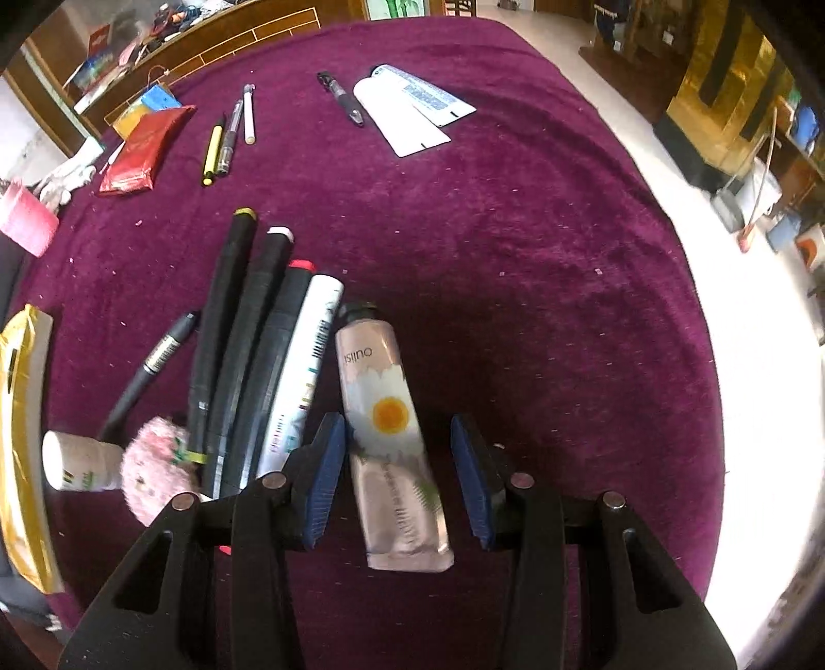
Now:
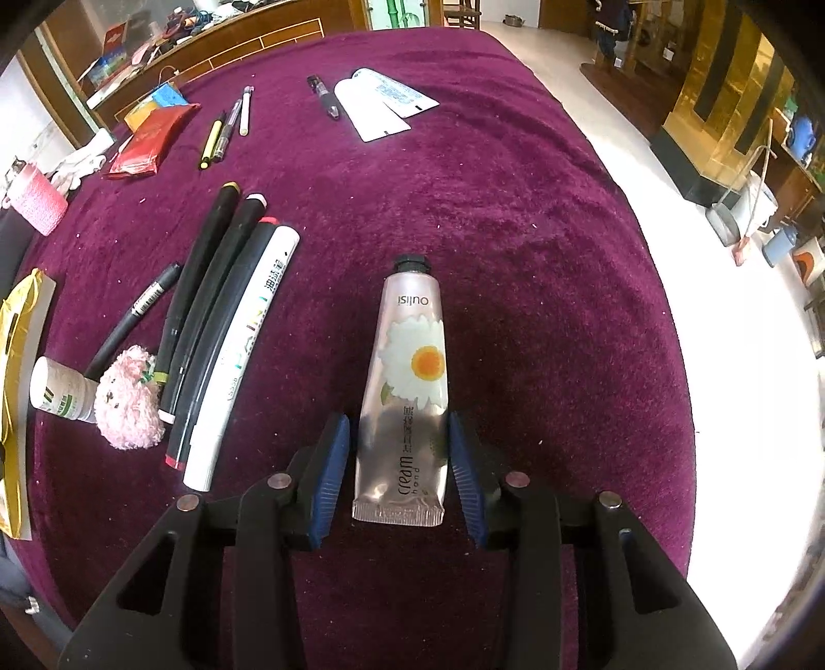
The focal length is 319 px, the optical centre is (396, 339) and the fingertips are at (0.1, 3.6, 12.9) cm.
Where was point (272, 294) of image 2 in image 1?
[320, 362]
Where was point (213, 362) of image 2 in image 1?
[258, 446]
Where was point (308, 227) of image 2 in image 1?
[350, 269]
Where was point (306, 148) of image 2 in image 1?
[330, 162]
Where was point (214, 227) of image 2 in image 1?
[232, 269]
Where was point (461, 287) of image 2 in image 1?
[533, 349]
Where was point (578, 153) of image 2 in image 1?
[632, 180]
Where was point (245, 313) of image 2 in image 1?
[290, 387]
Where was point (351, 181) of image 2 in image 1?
[394, 209]
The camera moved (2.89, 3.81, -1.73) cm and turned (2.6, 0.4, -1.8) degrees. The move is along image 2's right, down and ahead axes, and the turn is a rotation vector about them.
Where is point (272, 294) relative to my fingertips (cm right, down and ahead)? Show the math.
Same point in image 1: (320, 362)
Lens distortion: small
Corrected for the turn = (320, 362) rotated by (-2.6, -0.4, 1.8) degrees = (316, 374)
Shift in y = 374 - 294 = 80 px
Pixels from centre = 374 - 339 = 35 px
Depth = (focal length * move down - pixels from centre * move ahead) / shift = (319 * 3.81 - 35 * (-1.73)) / 80 = (1215.39 - (-60.55)) / 80 = 1275.94 / 80 = 15.9 cm
Right of the camera ~ -6.6 cm
Down from the camera ~ -2.4 cm
Offset = (right, down, depth) - fingertips = (-6.6, -2.4, 15.9) - (0.1, 3.6, 12.9) = (-6.7, -6.0, 3.0) cm
Between the fingers? no
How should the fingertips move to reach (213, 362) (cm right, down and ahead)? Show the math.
Same point in image 1: (258, 446)
Lens distortion: too large to triangulate
Depth by eye ~ 13.7 cm
Right of the camera ~ -9.0 cm
Down from the camera ~ 1.1 cm
Offset = (right, down, depth) - fingertips = (-9.0, 1.1, 13.7) - (0.1, 3.6, 12.9) = (-9.1, -2.5, 0.8) cm
Between the fingers? no
